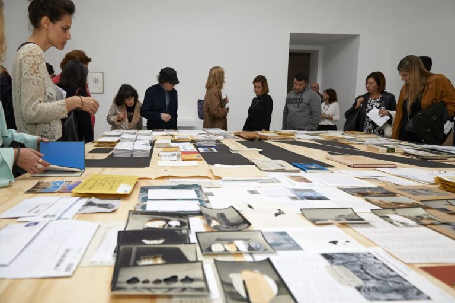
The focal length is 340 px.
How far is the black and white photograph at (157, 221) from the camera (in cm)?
93.4
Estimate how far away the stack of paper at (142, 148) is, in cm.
205.3
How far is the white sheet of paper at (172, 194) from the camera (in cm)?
121.0
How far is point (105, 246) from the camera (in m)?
0.77
